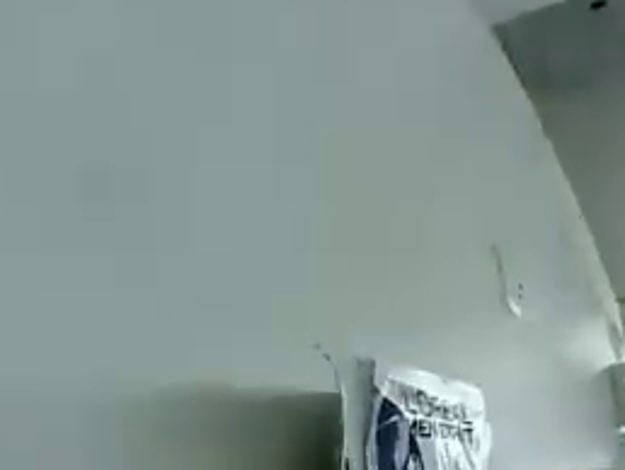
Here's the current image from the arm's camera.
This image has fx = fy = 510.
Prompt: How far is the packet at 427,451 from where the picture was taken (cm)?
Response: 20.1 cm

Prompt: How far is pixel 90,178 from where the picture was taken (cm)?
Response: 12.9 cm

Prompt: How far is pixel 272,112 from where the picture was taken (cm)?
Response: 20.8 cm

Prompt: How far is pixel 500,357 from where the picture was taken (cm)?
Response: 34.0 cm

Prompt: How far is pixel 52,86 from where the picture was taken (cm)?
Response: 12.7 cm

